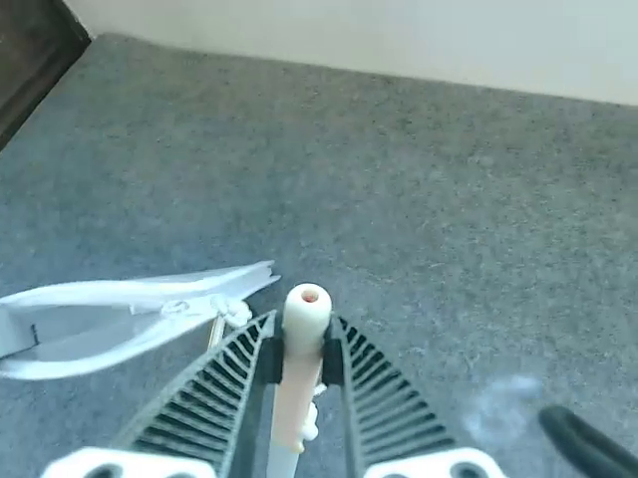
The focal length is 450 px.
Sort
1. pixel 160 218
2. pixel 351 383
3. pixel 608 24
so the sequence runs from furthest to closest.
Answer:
pixel 160 218 > pixel 608 24 > pixel 351 383

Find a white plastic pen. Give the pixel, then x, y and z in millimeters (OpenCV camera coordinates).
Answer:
[307,300], at (-7, 17, 126)

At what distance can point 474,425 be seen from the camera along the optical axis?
1.072 ft

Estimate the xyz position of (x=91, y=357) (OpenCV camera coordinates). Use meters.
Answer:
(-0.121, 0.059, 0.227)

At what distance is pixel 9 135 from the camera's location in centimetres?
61.2

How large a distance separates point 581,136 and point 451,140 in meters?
0.115

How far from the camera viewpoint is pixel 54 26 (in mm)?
636

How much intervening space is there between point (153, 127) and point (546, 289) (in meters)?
0.469

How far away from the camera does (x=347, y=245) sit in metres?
0.416

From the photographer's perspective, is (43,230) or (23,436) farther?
(43,230)

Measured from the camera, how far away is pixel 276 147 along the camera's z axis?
49.2 cm

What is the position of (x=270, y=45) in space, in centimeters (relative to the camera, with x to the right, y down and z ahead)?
(-7.4, -23.7, 54.9)

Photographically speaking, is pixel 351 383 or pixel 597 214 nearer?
pixel 351 383

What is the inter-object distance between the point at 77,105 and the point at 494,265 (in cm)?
56.8

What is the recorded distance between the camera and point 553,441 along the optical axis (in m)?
0.311

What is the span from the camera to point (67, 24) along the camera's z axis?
2.135 ft

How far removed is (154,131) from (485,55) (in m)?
0.385

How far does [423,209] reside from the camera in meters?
0.415
